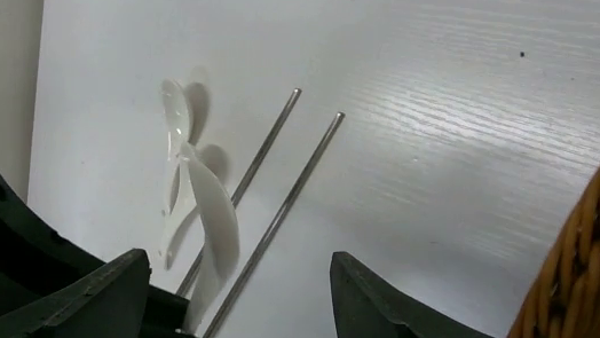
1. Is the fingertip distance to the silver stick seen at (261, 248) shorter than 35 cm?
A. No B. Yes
B. Yes
